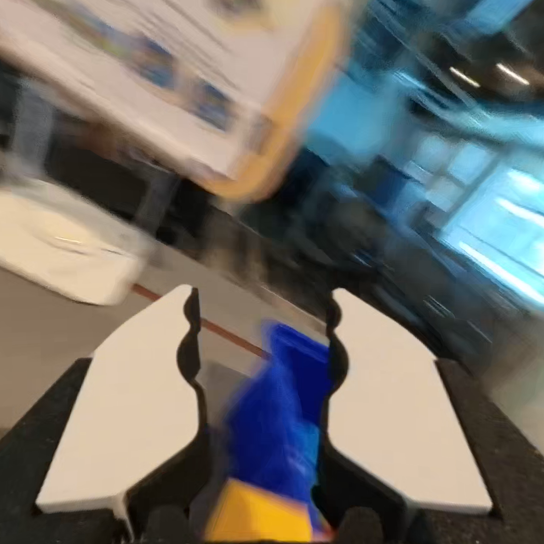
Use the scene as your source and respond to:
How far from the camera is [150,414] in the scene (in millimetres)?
72

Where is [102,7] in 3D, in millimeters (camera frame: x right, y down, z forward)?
(-158, -239, 376)

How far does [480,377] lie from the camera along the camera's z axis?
3689mm

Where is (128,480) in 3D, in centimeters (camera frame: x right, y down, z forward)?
(-2.5, 3.6, 5.9)

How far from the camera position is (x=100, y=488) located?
2.27 inches

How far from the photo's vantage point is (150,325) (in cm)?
10.1

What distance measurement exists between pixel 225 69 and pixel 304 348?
297mm

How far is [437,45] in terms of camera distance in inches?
158.32

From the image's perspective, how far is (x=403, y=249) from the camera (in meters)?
3.744

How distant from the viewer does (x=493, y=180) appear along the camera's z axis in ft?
17.189

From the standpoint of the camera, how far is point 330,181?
412.4 centimetres

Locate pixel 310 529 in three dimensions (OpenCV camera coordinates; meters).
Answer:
(0.020, 0.137, 0.179)

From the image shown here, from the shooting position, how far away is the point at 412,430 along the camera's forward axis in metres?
0.070
